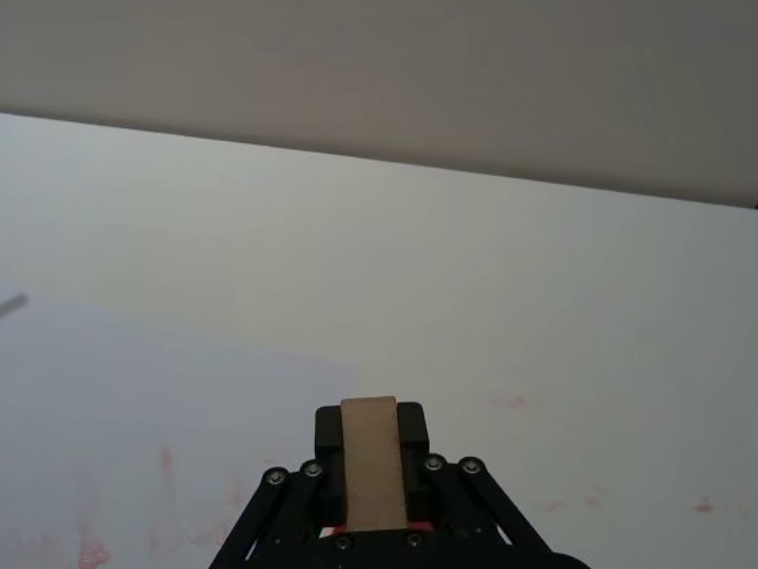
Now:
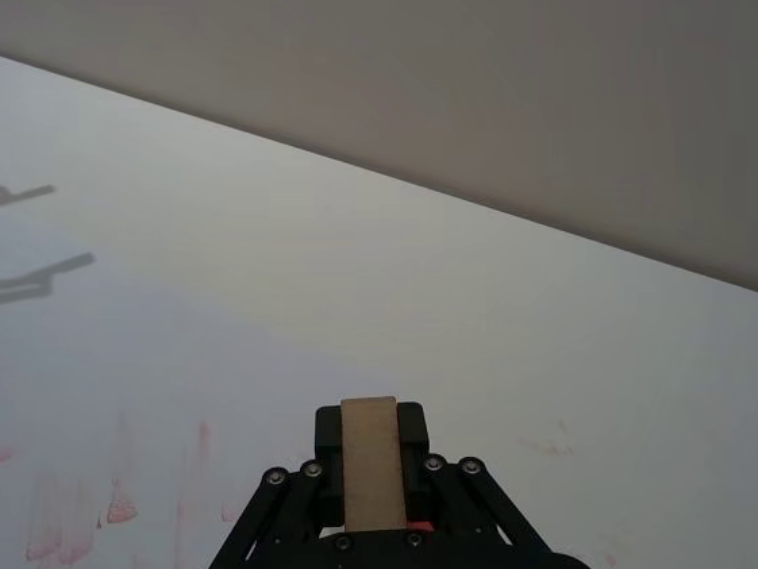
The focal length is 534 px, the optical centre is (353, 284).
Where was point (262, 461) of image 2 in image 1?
[231, 475]
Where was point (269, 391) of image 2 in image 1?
[229, 401]
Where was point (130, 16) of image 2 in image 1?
[21, 36]
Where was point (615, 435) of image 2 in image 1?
[584, 378]
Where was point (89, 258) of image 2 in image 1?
[23, 300]
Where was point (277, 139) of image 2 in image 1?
[203, 138]
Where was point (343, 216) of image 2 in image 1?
[282, 206]
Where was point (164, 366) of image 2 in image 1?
[116, 398]
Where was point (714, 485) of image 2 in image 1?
[686, 409]
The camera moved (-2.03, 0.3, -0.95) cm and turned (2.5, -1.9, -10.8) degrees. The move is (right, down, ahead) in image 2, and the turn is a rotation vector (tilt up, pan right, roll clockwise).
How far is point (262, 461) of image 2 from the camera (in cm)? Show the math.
In image 1: (231, 475)
Lens distortion: small
Without the rotation = (231, 475) rotated by (-2.5, 1.9, 10.8) degrees = (212, 475)
Disparity in x = 212 − 262 = -50 px
Pixels from centre = 212 − 353 = -141 px
Depth = (focal length × move right − pixels from centre × move ahead) / disparity = (534 × (-2.03) − (-141) × (-0.95)) / (-50) = (-1084.02 − 133.95) / (-50) = -1217.97 / (-50) = 24.4 cm
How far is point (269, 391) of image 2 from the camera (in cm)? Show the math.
In image 1: (229, 401)
Lens distortion: small
Without the rotation = (229, 401) rotated by (-2.5, 1.9, 10.8) degrees = (224, 401)
Disparity in x = 224 − 269 = -45 px
Pixels from centre = 224 − 353 = -129 px
Depth = (focal length × move right − pixels from centre × move ahead) / disparity = (534 × (-2.03) − (-129) × (-0.95)) / (-45) = (-1084.02 − 122.55) / (-45) = -1206.57 / (-45) = 26.8 cm
